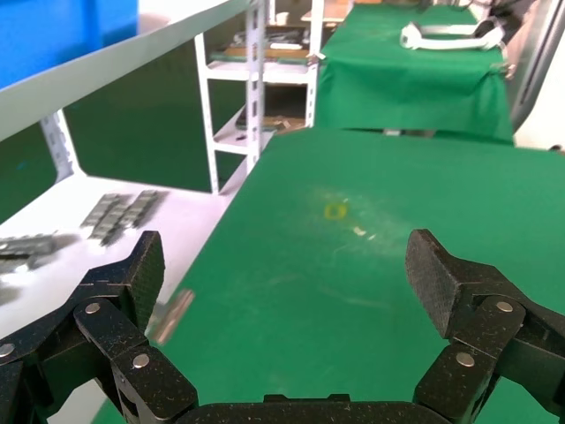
[request] How far from the camera would you say the spot at (113, 240) is?
A) 31.6cm
B) 150.1cm
C) 68.9cm
[reply] C
[request] How far into the scene is the spot at (533, 67), counting from the camera?
A) 847.4cm
B) 387.9cm
C) 1851.1cm
D) 177.6cm
[reply] D
[request] Need depth of the spot at (427, 61) from the camera.
A) 129.3cm
B) 212.7cm
C) 349.9cm
[reply] A
[request] Estimate the real-world distance between the spot at (284, 276) and the spot at (533, 67).
A) 118.6cm
B) 185.4cm
[reply] B
